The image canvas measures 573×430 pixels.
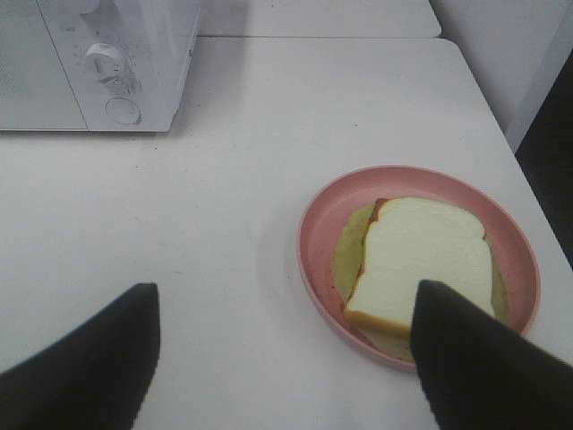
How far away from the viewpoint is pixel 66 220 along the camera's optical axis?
0.45 metres

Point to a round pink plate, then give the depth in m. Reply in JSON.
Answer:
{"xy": [309, 225], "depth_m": 0.420}

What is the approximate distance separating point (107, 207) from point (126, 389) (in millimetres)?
394

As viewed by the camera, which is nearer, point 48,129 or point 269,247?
point 269,247

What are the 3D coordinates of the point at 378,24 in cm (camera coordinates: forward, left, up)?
(71.9, -14.7, 27.7)

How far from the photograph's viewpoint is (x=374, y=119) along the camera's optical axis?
1.839ft

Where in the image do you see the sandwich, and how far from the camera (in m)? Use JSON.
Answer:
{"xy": [421, 254], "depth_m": 0.369}

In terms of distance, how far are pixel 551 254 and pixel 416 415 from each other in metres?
0.21

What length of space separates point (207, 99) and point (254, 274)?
275 mm

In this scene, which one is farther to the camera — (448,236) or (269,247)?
(269,247)

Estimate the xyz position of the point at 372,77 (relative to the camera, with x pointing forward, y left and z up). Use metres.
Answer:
(0.621, -0.120, 0.167)

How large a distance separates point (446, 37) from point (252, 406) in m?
0.65

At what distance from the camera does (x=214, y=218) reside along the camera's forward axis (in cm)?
45.1

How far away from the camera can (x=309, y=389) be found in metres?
0.34

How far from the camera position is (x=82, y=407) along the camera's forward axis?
0.08 m

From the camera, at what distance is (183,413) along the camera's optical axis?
0.33 meters

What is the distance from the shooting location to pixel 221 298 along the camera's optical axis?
1.284ft

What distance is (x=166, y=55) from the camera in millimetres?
492

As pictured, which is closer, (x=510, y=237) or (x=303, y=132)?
(x=510, y=237)
